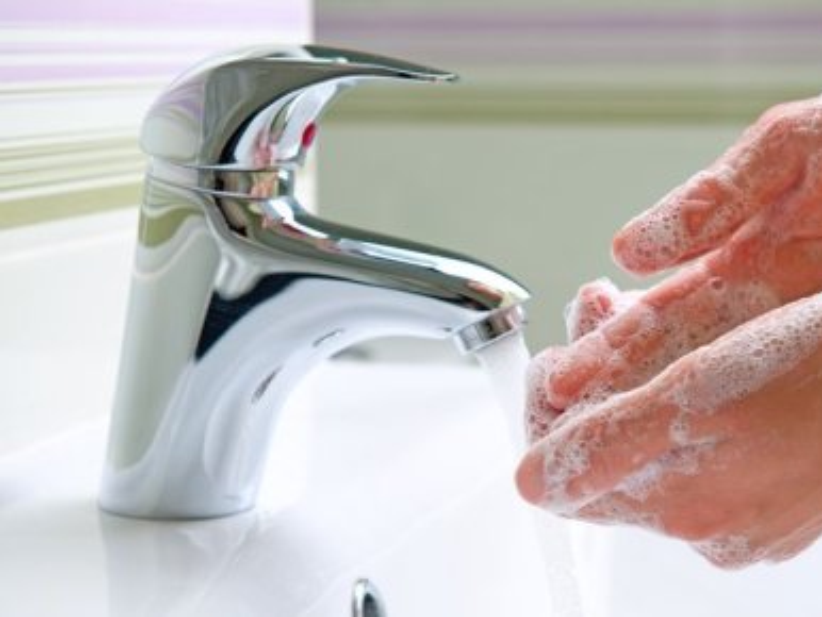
The distance from the camera to point 30,86 is 32.4in.
In the real scene, the faucet lever handle at 260,105 and point 30,86 are separated by 4.5in, point to point.
The camera is separated from the faucet lever handle at 260,105 by 29.5in.
A string stretched from point 401,269 to point 222,237 would measure 2.3in.
